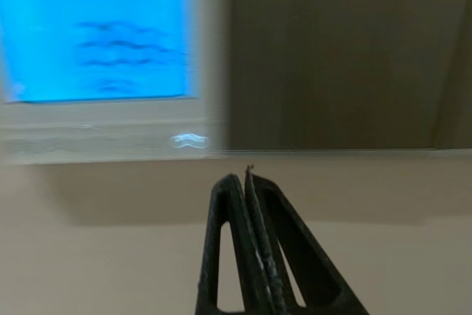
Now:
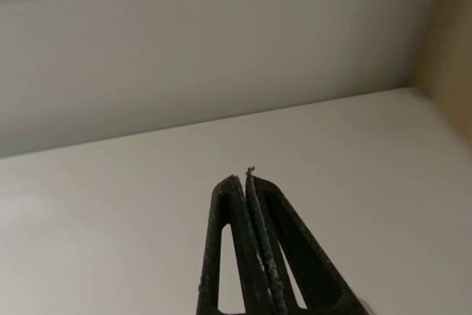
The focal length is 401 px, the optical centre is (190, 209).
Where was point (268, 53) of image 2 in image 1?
out of view
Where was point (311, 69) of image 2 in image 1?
out of view
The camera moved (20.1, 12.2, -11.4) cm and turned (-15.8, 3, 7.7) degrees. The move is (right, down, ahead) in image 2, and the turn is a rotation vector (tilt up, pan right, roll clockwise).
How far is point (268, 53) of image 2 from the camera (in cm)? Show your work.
Same point in image 1: out of view, so can't triangulate
Depth ≈ 41.0 cm
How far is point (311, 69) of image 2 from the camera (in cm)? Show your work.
Same point in image 1: out of view, so can't triangulate
Depth ≈ 42.9 cm
